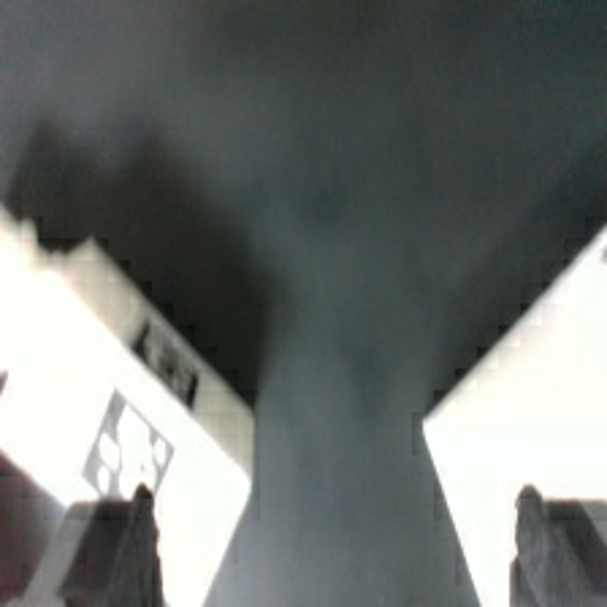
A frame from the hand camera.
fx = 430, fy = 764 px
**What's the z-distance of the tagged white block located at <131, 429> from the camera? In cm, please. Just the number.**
11.5

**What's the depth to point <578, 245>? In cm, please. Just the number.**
15.6

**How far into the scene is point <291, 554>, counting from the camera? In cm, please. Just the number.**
15.8

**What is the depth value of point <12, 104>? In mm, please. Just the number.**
128

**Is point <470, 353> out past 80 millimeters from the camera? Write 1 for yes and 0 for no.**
1

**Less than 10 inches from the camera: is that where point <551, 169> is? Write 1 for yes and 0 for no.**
1

